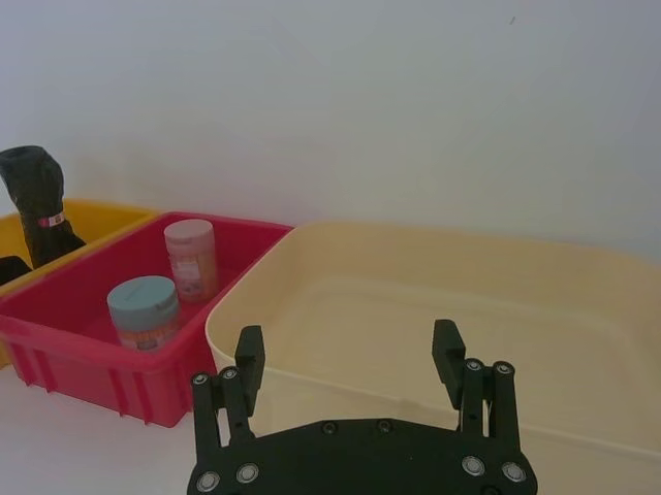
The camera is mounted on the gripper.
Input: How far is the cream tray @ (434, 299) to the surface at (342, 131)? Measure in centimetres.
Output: 20.7 cm
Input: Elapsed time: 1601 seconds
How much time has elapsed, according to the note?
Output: 1601 seconds
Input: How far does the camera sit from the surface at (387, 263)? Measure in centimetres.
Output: 46.2 cm
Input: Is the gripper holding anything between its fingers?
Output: No, nothing.
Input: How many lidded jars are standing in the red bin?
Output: There are two lidded jars in the red bin.
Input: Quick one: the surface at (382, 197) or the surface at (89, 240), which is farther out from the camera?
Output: The surface at (89, 240)
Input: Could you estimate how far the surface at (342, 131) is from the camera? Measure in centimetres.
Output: 42.8 cm
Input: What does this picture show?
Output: A black two-fingered gripper faces an empty cream tray, beside a red bin with two jars in it and a yellow bin with dark items in it, all in front of a plain pale wall.
